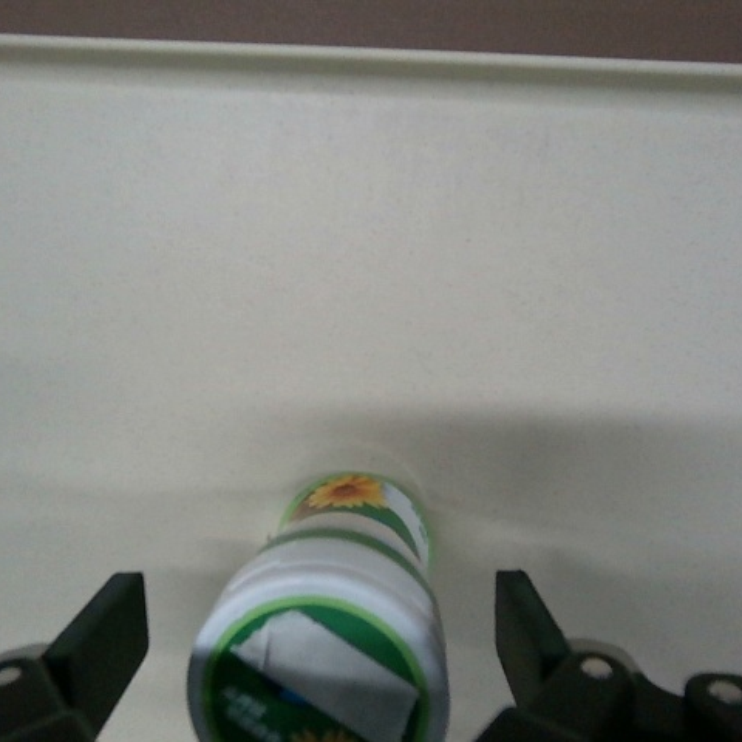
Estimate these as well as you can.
Input: Is 4 inches more than the distance from the fingertips to the cream tray at x=91, y=232? Answer yes or no.
Output: No
Input: Determine how far the end effector tips are from the green gum at x=342, y=619.
Output: ~1.5 inches
